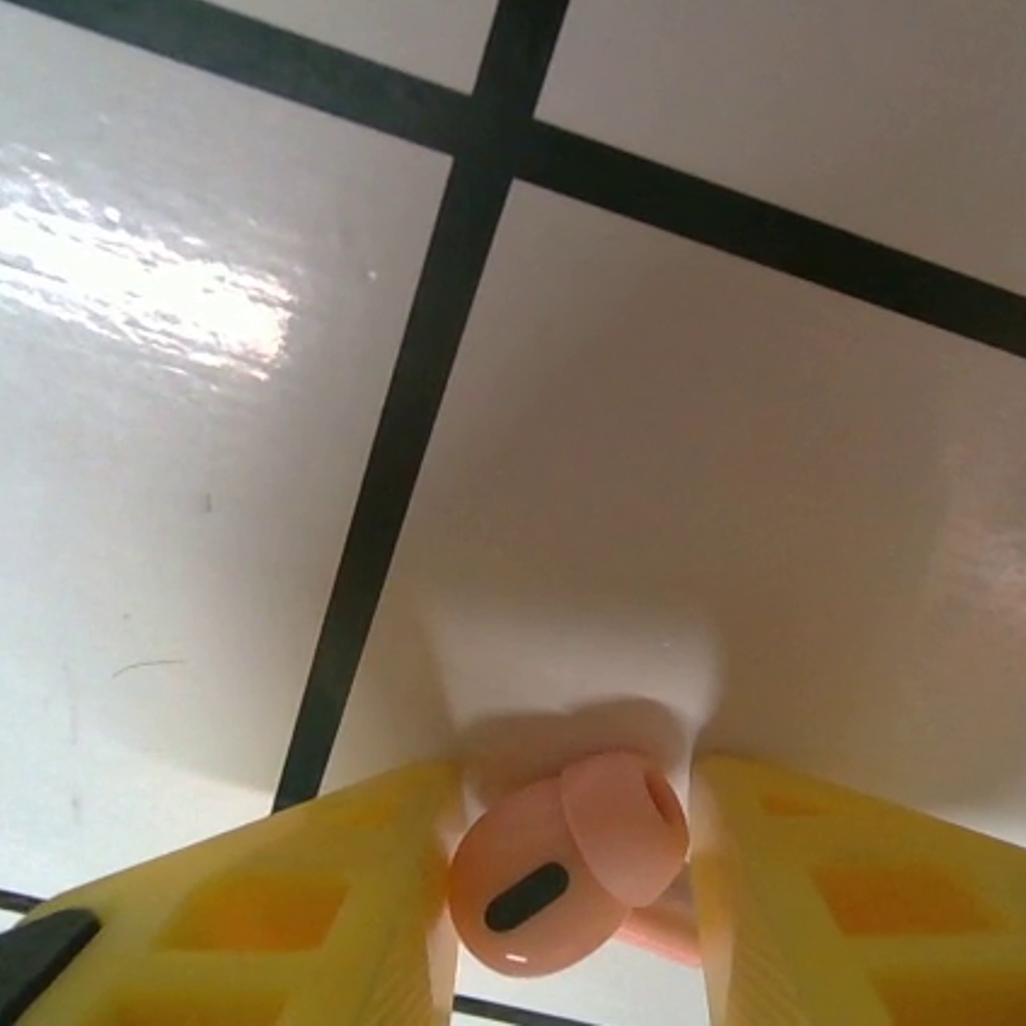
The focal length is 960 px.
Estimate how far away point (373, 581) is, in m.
0.080
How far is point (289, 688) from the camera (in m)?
0.087
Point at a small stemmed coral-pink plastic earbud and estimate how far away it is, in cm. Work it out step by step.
Location: (567, 857)
Opposite edges: (558, 776), (578, 959)
Apparent size = √((578 - 558)² + (959 - 776)²) = 184 px
Physical size ≈ 1.6 cm
Distance = focal length · physical size / apparent size = 960 · 1.6 / 184 = 8.3 cm
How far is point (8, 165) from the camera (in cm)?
6.2
